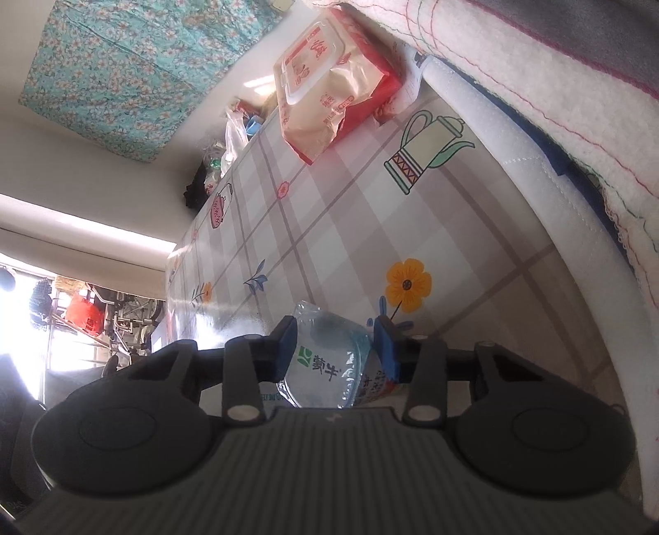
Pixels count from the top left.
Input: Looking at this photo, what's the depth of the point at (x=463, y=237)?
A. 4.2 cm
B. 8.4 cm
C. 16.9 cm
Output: C
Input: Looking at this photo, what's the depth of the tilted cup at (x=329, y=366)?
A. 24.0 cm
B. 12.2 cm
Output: B
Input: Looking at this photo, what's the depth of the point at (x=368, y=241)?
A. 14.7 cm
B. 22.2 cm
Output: B
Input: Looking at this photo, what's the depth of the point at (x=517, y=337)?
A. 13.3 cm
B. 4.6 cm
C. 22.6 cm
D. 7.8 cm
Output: A
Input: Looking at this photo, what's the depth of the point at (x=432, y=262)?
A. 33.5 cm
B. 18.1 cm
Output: B
